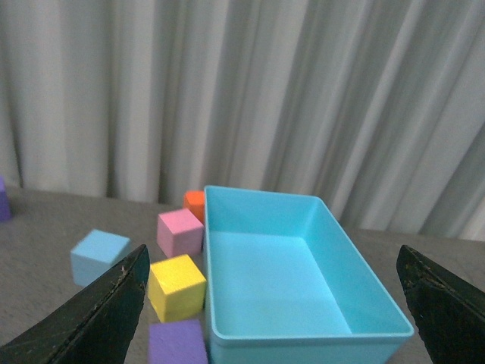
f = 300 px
Q: Straight-line distance, gripper fingertips to the teal bin at [295, 296], in centimetres? Use a full sentence.
A: From the fingertips, the distance to the teal bin at [295, 296] comes to 43.6 centimeters.
Q: Do we move right or left to line up with the purple cube at [176, 343]? Use a full sentence.
A: Relative to the gripper, the purple cube at [176, 343] is on the left.
Q: How far ahead along the tool axis is the purple cube at [176, 343] from the TCP, in centimetres? Use a full sentence.
A: The approach depth from the fingertips to the purple cube at [176, 343] is about 11.5 centimeters.
